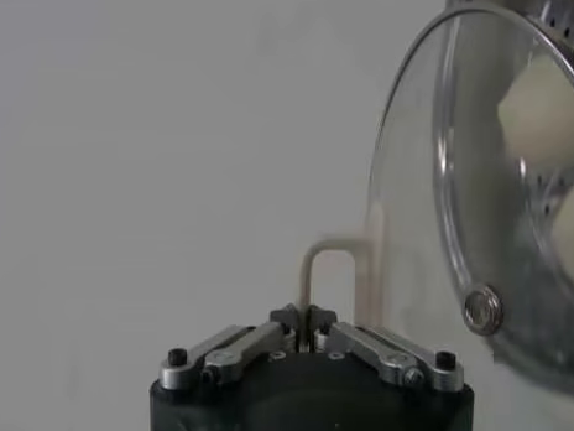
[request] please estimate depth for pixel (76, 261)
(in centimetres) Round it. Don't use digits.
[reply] Fifty-one centimetres
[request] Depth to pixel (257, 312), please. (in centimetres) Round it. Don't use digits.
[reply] Fifty-one centimetres
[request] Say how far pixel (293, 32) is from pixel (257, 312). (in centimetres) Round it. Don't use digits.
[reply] Thirty-six centimetres
